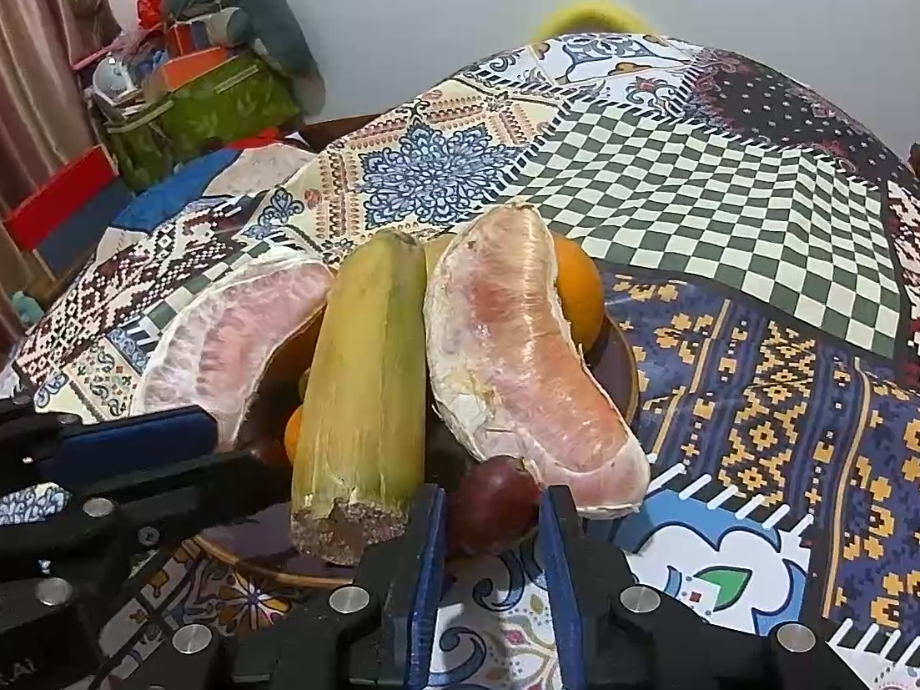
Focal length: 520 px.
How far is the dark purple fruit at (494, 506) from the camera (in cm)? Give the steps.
Real size ≈ 2.4 cm
Opposite edges: (494, 457), (494, 553)
Size in pixels = 553 − 457 = 96 px
Depth = focal length × real size / size in pixels = 520 × 2.4 / 96 = 13.0 cm
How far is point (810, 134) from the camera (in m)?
0.324
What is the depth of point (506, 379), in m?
0.139
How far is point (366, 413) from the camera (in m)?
0.129
